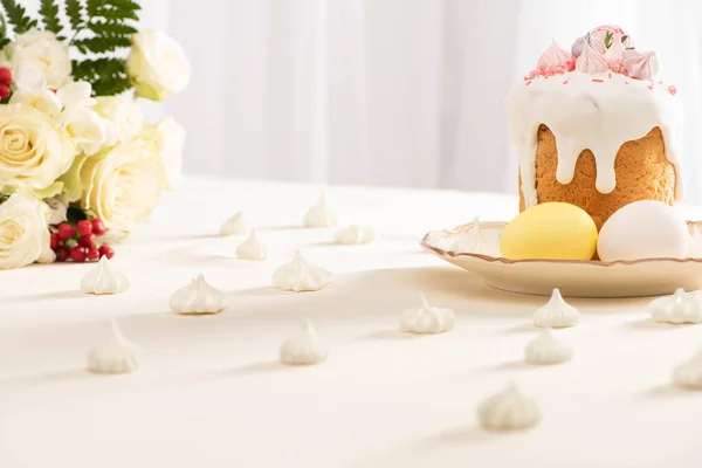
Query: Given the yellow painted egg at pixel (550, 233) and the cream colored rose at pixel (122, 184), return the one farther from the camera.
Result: cream colored rose
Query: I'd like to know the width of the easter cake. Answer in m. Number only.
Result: 0.103
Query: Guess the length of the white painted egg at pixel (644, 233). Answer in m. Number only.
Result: 0.052
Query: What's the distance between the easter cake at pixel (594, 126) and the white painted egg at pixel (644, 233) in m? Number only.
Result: 0.089
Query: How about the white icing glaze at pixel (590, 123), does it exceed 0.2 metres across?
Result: Nope
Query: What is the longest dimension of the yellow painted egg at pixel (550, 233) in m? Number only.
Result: 0.056
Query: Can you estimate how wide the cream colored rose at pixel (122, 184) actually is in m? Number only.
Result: 0.060
